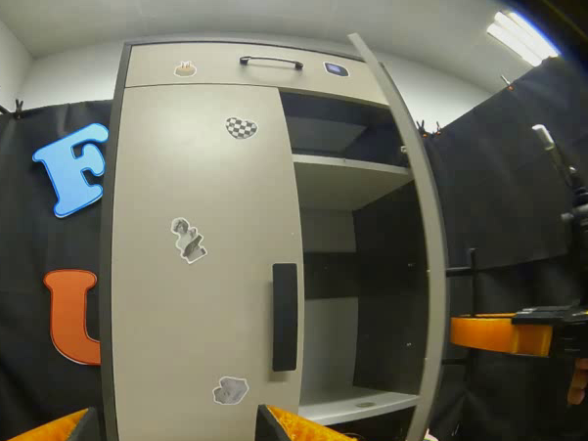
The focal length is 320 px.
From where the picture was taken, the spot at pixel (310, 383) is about 0.620 metres away.
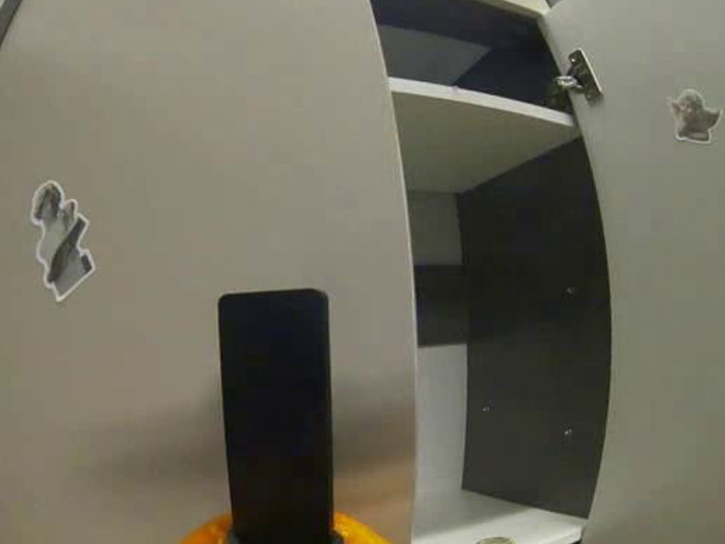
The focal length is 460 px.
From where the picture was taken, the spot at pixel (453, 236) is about 0.553 metres away.
